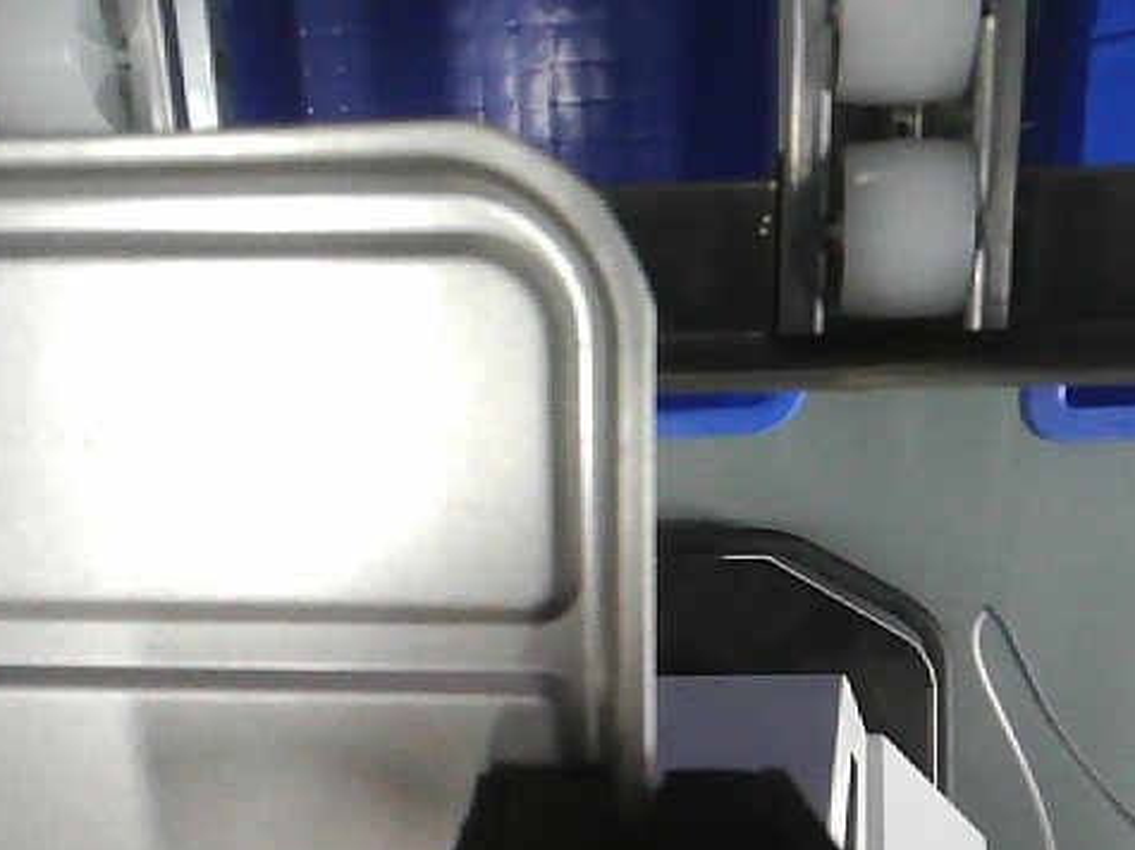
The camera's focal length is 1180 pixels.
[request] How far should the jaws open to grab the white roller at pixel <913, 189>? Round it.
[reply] Around 1 inch across.
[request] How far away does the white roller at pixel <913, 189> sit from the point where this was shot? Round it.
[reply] It's about 8 inches away.
